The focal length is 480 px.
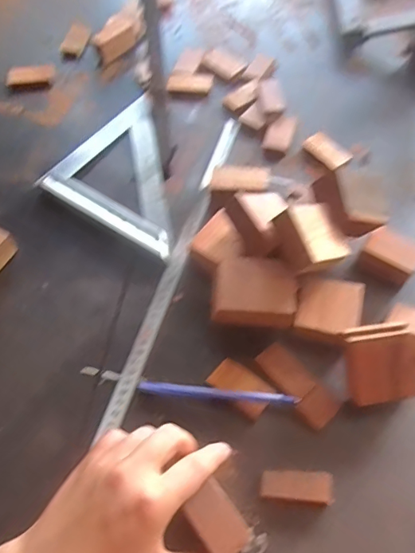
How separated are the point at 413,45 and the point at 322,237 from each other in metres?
0.399

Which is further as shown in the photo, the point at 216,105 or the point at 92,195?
the point at 216,105

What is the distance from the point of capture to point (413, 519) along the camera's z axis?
371mm

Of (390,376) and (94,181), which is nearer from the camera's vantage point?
(390,376)

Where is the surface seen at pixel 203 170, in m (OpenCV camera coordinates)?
(-0.005, -0.122, 0.564)

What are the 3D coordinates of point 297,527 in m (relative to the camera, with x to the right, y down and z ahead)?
(0.071, 0.199, 0.371)

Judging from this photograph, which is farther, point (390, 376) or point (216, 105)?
point (216, 105)

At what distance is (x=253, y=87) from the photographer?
0.633 metres

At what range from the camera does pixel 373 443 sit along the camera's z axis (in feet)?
1.321

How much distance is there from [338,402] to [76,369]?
0.238 metres

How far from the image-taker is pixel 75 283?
49.3 centimetres

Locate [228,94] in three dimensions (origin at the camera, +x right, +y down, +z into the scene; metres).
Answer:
(0.027, -0.232, 0.630)

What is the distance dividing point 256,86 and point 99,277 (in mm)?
331

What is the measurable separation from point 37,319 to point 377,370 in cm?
32.0

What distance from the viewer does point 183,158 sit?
575 millimetres

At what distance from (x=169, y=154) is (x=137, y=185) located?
2.43 inches

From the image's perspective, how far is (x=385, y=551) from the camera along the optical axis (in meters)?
0.361

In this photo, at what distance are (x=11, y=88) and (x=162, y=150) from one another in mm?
224

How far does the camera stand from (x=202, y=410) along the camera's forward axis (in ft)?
1.363

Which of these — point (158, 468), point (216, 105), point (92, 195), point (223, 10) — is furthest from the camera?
point (223, 10)

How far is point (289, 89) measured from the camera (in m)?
0.631

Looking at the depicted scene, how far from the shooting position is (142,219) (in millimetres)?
523

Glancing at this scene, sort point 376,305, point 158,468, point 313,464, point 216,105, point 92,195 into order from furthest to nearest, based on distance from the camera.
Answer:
point 216,105
point 92,195
point 376,305
point 313,464
point 158,468
